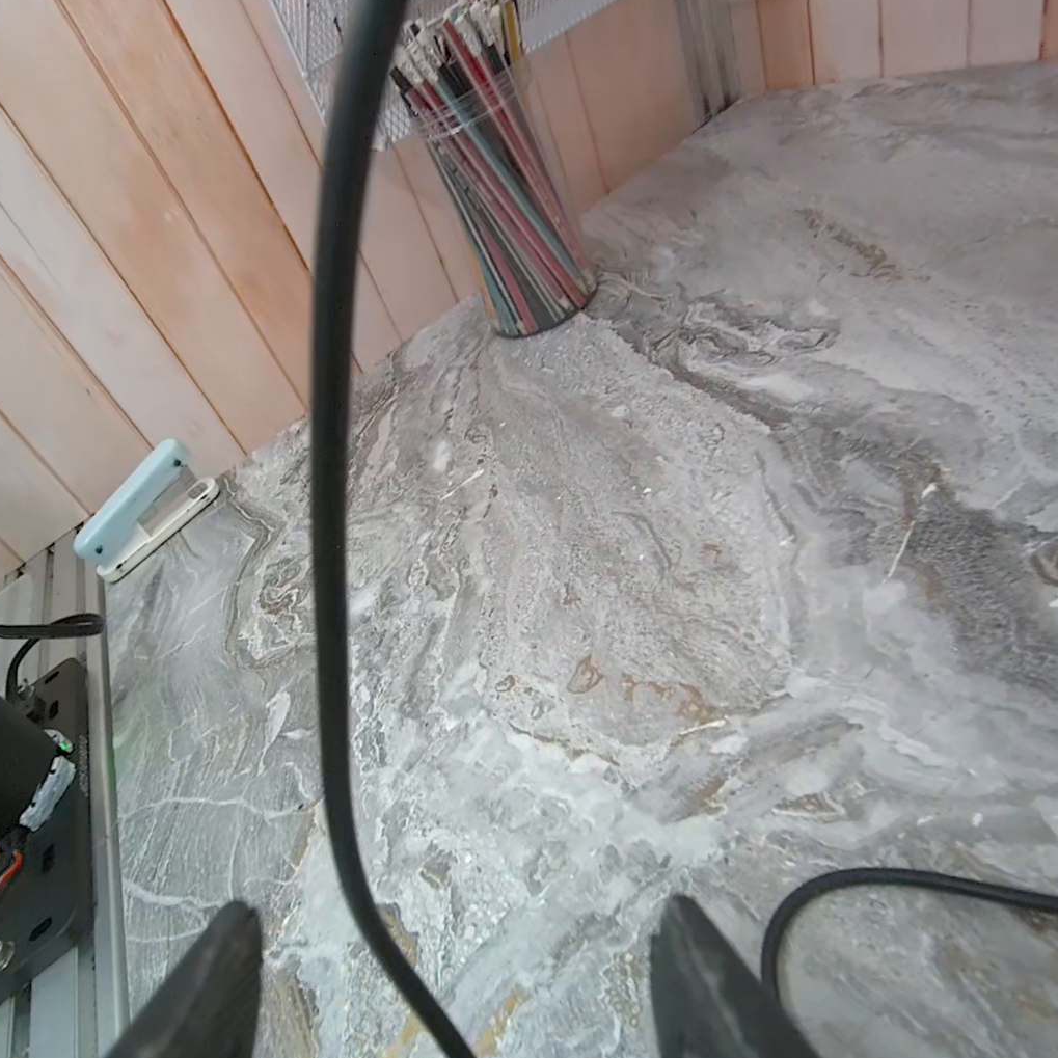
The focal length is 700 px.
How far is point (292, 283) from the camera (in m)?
0.635
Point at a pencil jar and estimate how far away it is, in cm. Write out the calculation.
Pixel: (470, 115)
Endpoints: (456, 210), (552, 177)
Size in pixels = sqrt((552 - 456)**2 + (210 - 177)**2) = 102 px
Actual size ~ 6.5 cm
Distance = focal length * actual size / size in pixels = 700 * 6.5 / 102 = 44.6 cm
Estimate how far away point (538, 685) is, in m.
0.281
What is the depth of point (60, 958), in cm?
29.0
